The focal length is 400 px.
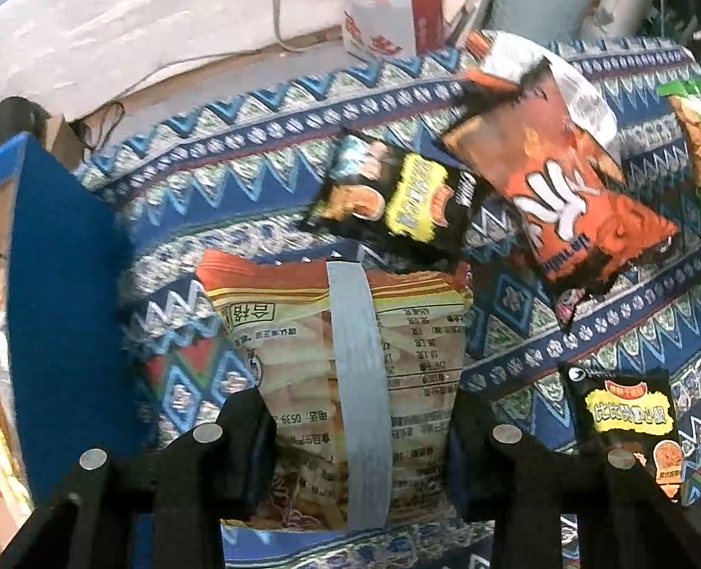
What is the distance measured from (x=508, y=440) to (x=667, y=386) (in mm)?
201

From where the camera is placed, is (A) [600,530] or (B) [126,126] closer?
(A) [600,530]

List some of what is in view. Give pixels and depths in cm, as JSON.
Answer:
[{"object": "orange bag", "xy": [563, 184], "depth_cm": 18.9}, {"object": "small black bag", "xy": [628, 415], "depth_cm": 17.4}, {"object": "blue cardboard box", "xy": [55, 287], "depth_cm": 16.9}, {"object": "patterned tablecloth", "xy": [242, 184], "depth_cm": 25.5}]

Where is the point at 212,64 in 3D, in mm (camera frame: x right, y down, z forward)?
(-318, -495, 758)

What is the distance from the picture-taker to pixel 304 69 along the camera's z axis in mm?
768

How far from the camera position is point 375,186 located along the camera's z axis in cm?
22.6

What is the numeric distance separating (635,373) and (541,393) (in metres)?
0.078

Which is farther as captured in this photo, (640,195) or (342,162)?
(640,195)

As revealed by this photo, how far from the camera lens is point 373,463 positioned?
0.268ft

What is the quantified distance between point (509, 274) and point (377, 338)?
189 millimetres

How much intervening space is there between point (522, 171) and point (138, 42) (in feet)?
2.689

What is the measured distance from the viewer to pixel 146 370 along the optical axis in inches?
8.68

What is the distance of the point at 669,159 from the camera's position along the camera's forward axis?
267 mm

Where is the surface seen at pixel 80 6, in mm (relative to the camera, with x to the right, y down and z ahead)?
(-530, -523, 480)

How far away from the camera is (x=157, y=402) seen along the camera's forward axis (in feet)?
0.700

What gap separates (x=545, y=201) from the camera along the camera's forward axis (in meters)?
0.199

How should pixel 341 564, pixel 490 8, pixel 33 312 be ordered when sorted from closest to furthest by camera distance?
pixel 33 312
pixel 341 564
pixel 490 8

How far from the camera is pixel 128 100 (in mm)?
755
